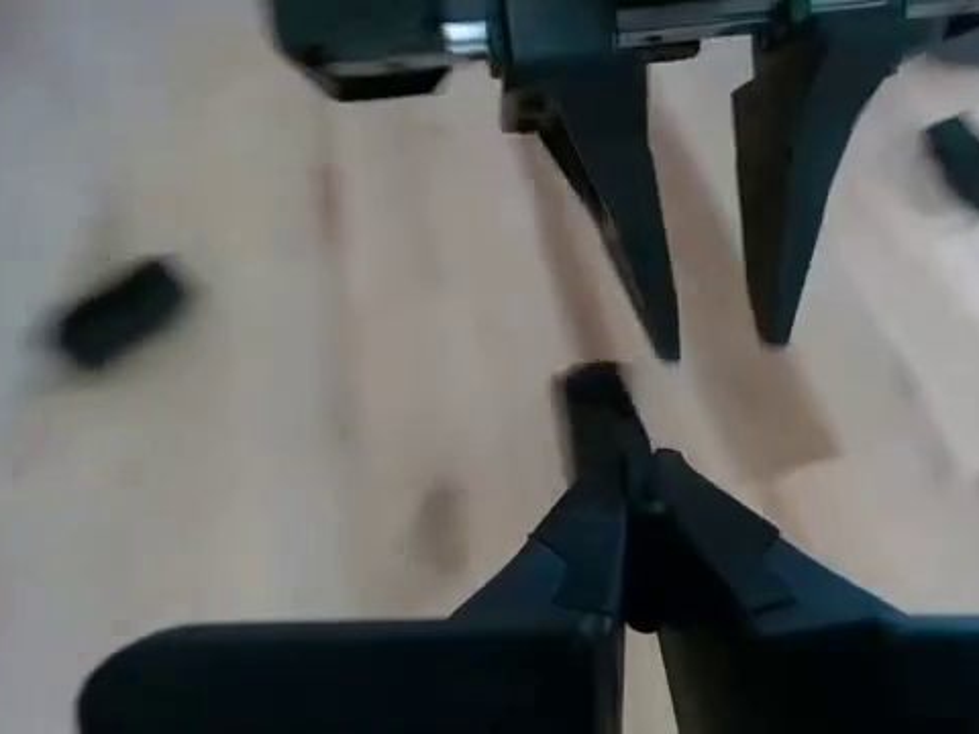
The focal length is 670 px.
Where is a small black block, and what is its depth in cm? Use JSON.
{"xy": [129, 308], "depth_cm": 26.2}
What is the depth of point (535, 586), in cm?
6.3
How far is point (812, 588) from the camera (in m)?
0.06
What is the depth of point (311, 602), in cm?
21.9
